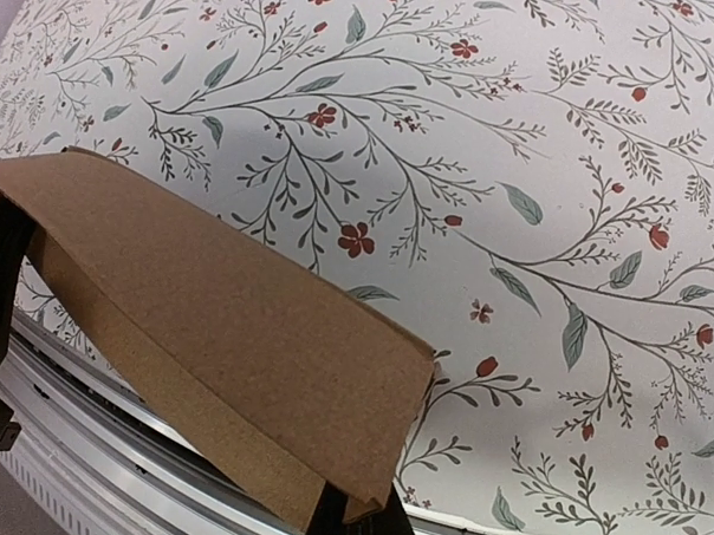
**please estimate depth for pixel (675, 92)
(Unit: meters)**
0.162 m from the camera.

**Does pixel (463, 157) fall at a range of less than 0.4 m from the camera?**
Yes

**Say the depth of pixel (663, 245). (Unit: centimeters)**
15.9 cm or so.

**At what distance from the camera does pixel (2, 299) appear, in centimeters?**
Around 12.8 cm.

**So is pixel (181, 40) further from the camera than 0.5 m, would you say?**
No

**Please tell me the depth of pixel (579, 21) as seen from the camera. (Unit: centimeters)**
About 18.0 cm from the camera.

